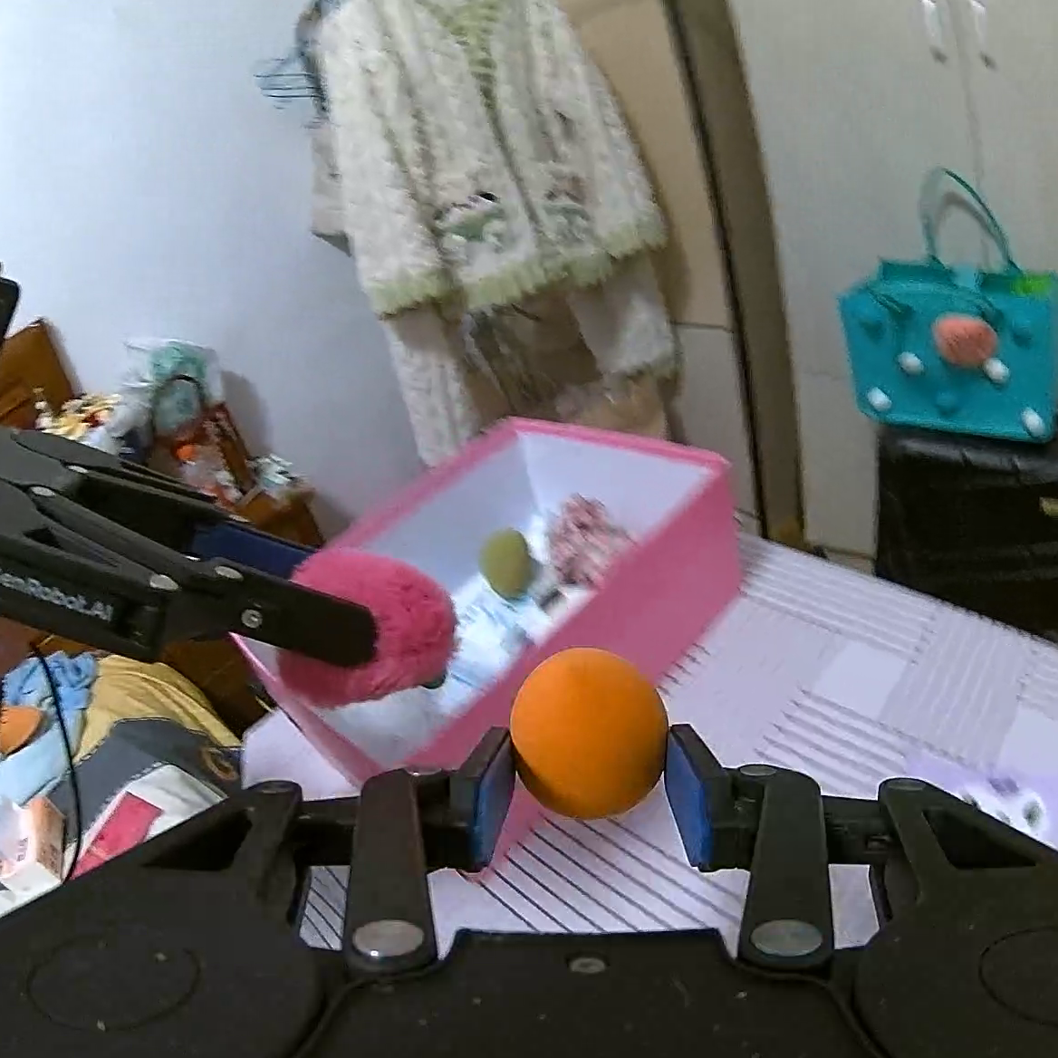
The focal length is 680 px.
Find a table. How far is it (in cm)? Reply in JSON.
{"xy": [914, 688], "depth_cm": 37.0}
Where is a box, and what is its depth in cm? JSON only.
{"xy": [642, 579], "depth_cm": 37.0}
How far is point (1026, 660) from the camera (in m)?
0.36
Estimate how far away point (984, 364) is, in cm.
70.3
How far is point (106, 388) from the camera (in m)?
1.10
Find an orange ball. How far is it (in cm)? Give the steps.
Pixel: (589, 732)
Opposite edges: (583, 819), (593, 648)
Size in pixels = √((593 − 583)² + (819 − 648)²) = 171 px
Physical size ≈ 3.8 cm
Depth = focal length × physical size ÷ size in pixels = 680 × 3.8 ÷ 171 = 15.1 cm
